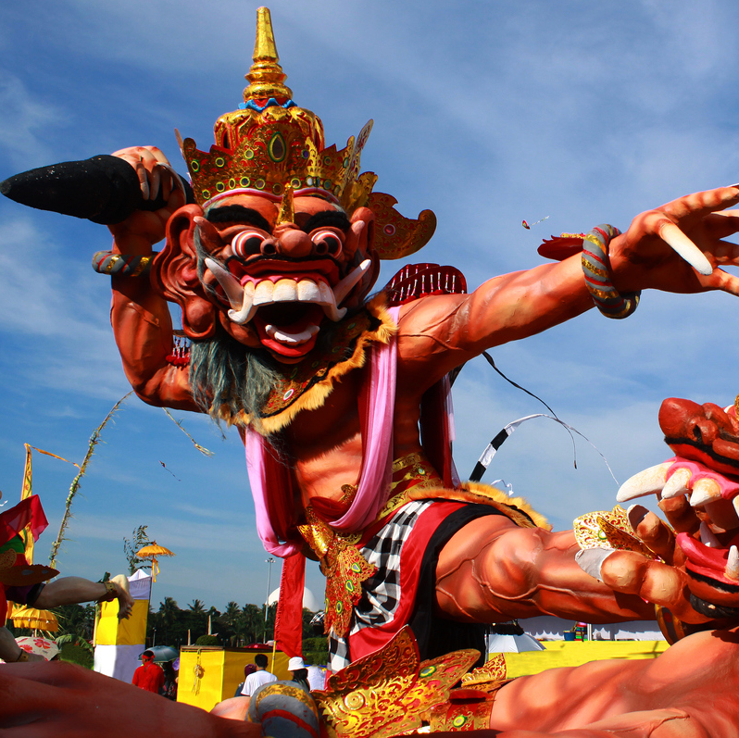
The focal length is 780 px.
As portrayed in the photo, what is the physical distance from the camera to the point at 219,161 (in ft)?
8.56

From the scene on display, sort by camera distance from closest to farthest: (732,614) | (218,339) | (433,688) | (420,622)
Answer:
(732,614), (433,688), (420,622), (218,339)

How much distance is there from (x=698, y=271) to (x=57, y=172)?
193 cm

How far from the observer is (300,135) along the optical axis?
8.63 feet

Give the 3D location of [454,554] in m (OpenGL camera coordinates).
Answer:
(0.23, -0.51, -2.13)

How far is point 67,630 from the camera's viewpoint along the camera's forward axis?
18806 millimetres

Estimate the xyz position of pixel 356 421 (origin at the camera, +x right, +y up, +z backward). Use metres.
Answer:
(-0.04, -0.17, -2.55)

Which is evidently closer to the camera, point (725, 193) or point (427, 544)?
point (725, 193)

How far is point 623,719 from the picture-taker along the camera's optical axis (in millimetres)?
1175

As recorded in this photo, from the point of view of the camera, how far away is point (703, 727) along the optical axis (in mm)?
1129

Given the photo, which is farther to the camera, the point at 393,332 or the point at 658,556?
the point at 393,332

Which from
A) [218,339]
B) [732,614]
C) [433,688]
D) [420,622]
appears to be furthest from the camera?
[218,339]

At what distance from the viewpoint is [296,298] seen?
2340 mm

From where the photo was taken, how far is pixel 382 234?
9.66 feet

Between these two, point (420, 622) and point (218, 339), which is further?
point (218, 339)

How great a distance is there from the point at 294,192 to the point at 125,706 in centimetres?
185

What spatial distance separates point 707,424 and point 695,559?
22cm

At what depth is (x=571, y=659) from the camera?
17.8 ft

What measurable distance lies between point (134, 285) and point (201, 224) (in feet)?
1.76

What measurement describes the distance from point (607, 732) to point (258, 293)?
159 centimetres

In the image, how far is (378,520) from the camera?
2.39 meters

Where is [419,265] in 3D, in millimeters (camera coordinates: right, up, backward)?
(178, 366, -2733)

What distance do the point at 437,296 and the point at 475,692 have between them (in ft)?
4.17
